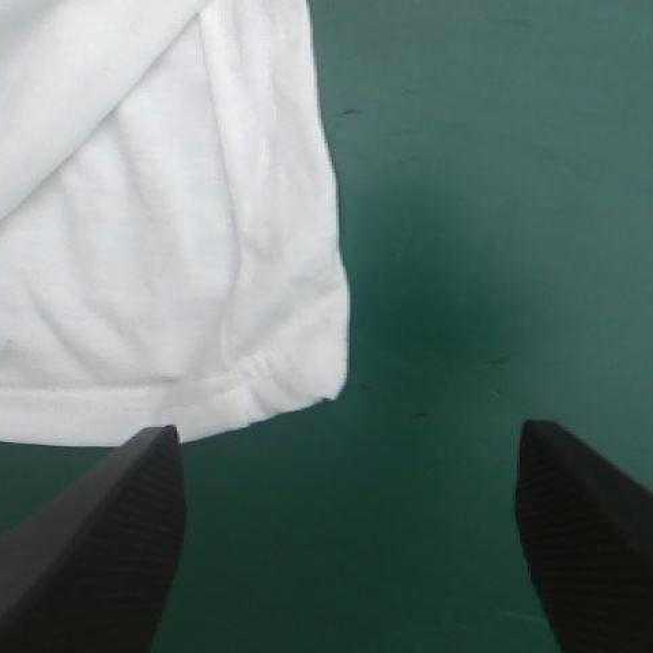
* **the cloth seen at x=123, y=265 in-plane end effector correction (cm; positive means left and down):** [+7.1, -0.4]
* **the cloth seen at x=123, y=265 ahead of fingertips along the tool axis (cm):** 10.8
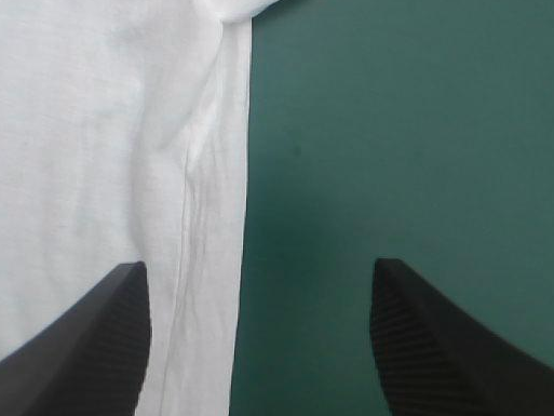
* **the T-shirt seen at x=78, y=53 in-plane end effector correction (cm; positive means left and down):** [+8.1, -3.1]
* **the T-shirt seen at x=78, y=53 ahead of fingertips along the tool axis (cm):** 14.6
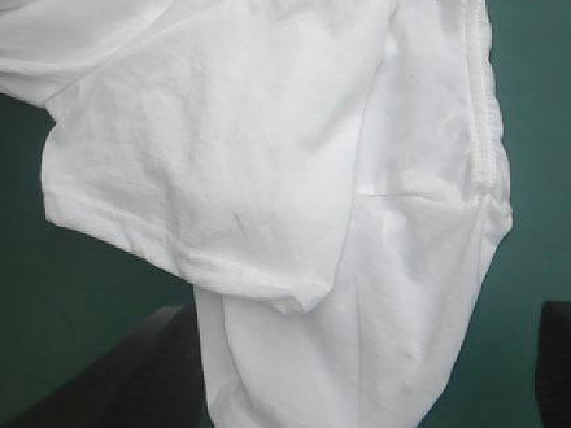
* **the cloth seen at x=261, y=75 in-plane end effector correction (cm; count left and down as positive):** [+5.4, -0.3]
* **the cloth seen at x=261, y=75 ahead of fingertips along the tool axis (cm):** 25.0
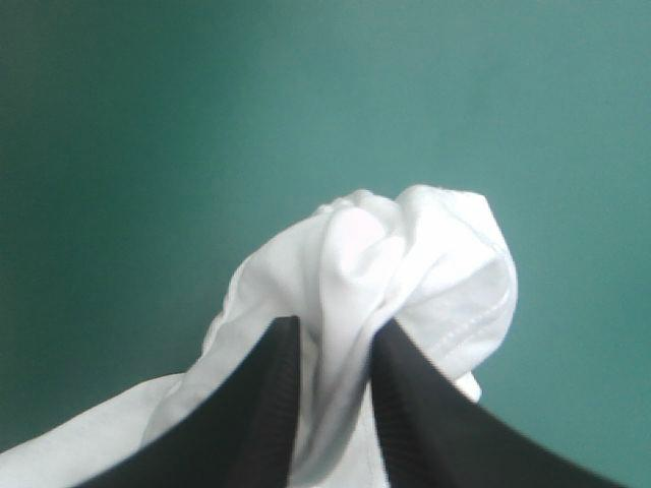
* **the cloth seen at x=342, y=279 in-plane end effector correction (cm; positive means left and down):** [-0.3, -2.2]
